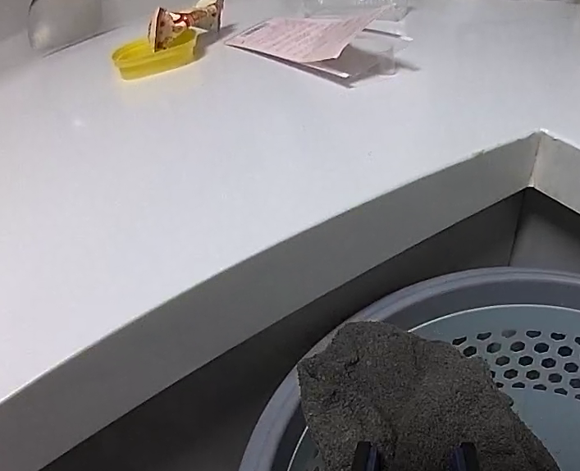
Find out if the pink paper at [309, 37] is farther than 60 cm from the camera no
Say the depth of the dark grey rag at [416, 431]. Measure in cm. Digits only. 10.8
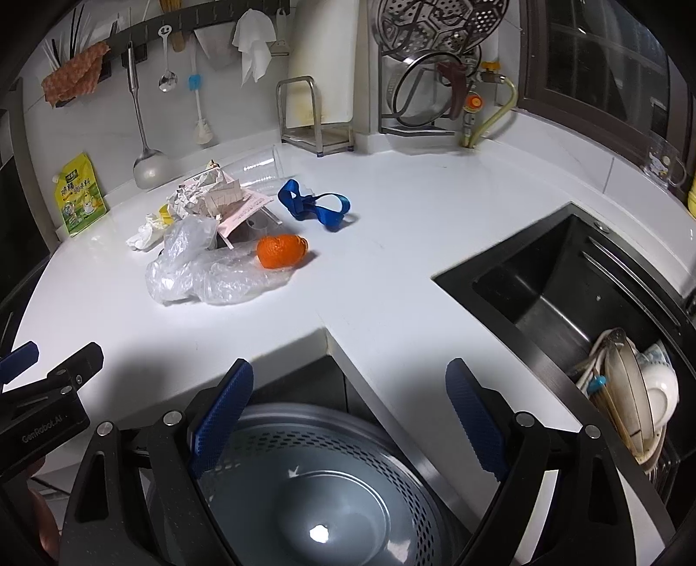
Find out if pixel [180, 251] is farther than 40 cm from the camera no
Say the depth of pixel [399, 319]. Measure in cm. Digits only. 18.3
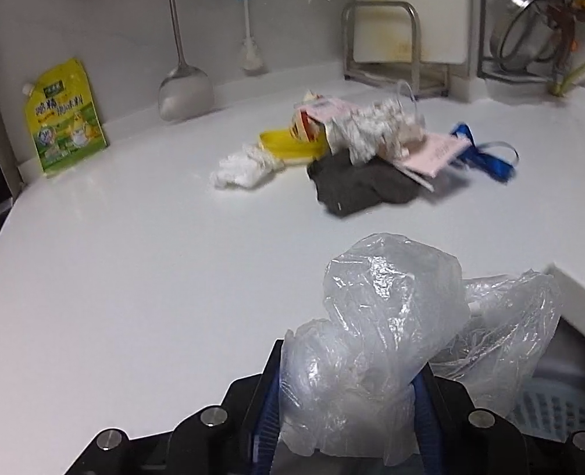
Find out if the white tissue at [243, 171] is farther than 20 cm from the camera yes
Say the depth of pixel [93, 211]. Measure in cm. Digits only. 35.8
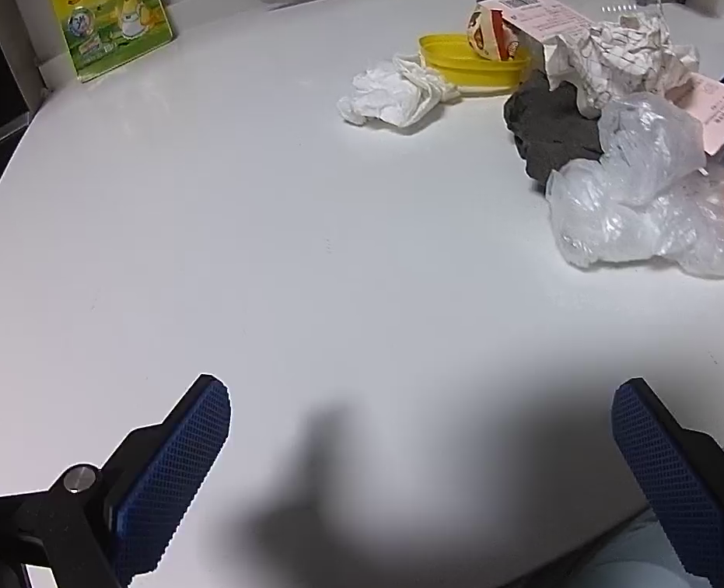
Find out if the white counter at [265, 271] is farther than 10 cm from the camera yes
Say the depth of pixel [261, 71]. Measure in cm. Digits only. 35.3
